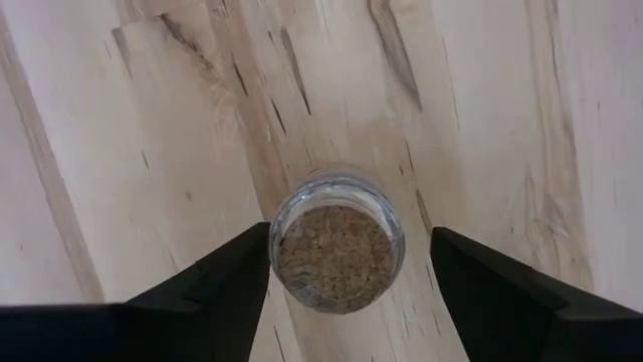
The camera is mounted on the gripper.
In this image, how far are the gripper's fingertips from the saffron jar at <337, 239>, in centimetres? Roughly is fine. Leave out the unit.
2
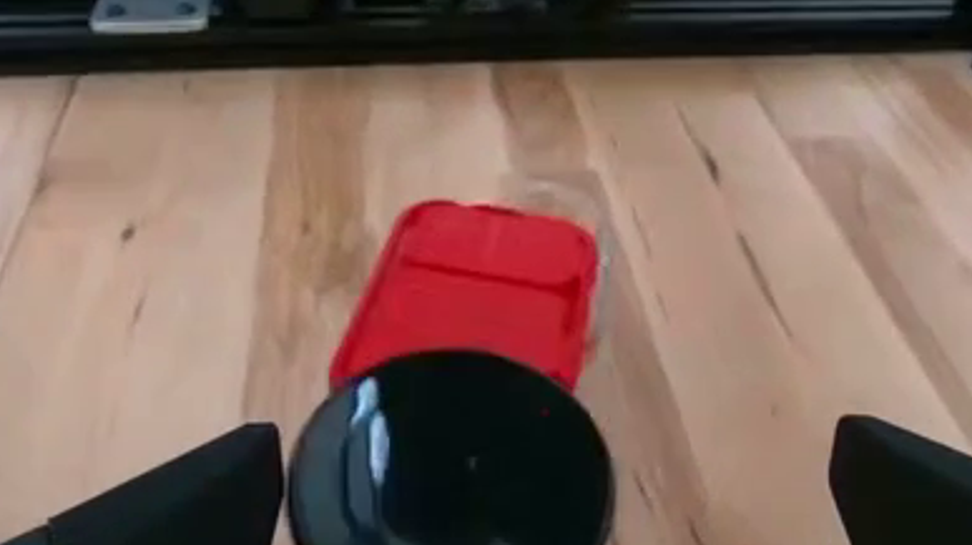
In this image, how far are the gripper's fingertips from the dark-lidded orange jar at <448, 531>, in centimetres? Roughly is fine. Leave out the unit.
2
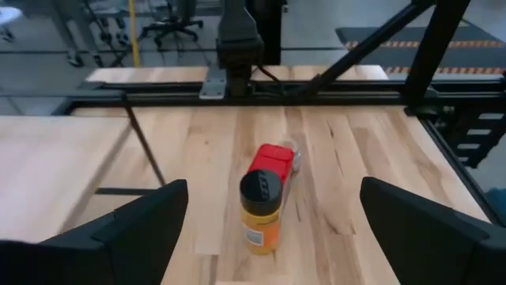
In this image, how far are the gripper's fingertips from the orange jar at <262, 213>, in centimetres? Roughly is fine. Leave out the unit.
15
